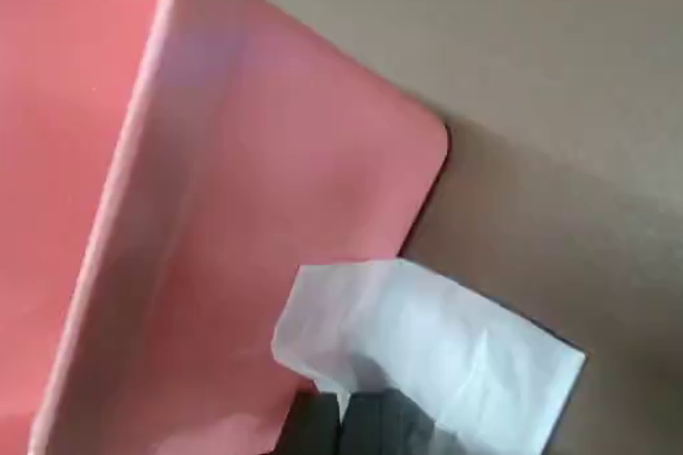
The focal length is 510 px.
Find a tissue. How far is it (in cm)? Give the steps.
Location: (442, 353)
Opposite edges: (289, 295), (549, 433)
Apparent size = √((549 − 289)² + (433 − 295)²) = 294 px
Actual size ≈ 8.3 cm
Depth = focal length × actual size / apparent size = 510 × 8.3 / 294 = 14.4 cm
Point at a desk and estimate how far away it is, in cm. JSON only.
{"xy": [635, 122], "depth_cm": 13.2}
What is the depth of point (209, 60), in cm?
8.9
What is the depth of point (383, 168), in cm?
14.4
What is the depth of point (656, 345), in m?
0.13
